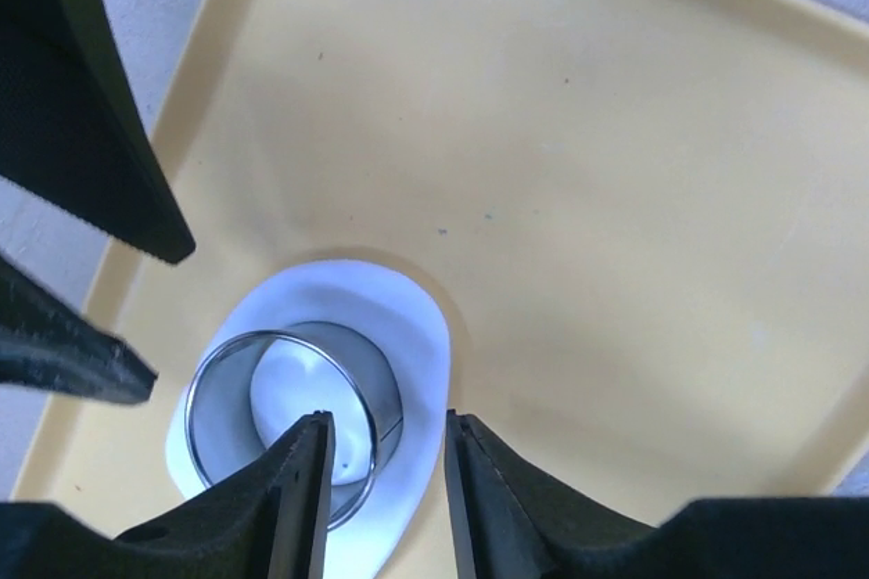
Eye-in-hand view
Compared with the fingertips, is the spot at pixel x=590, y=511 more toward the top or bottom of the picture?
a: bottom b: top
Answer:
a
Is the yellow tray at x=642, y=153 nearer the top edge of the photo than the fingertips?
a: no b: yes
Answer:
b
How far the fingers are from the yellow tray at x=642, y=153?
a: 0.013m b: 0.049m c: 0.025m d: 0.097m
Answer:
d
